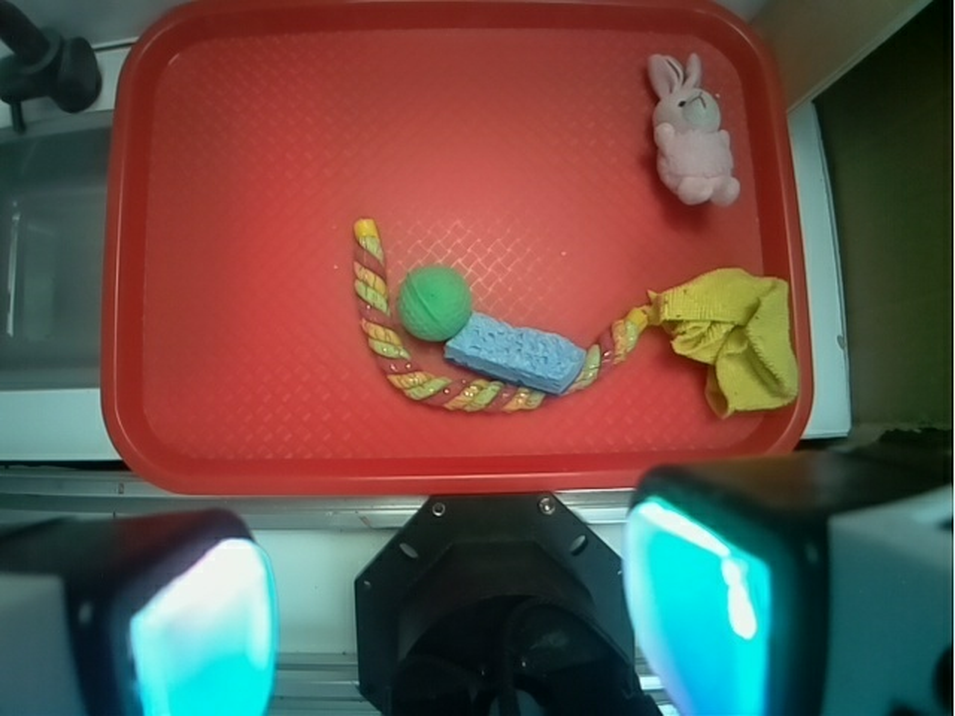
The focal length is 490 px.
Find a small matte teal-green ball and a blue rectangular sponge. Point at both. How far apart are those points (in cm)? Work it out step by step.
Small matte teal-green ball: pixel (434, 303), depth ≈ 26.1 cm
Blue rectangular sponge: pixel (515, 357), depth ≈ 26.3 cm
Gap in the image plane ≈ 5.1 cm
Depth gap = 26.3 − 26.1 = 0.2 cm
Distance = √(gap in the image plane² + depth gap²) = √(5.1² + 0.2²) = 5.1 cm
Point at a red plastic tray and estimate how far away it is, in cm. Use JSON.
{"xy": [240, 134], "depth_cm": 29.1}
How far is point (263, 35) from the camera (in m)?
0.296
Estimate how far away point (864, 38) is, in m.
0.228
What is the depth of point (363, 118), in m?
0.293
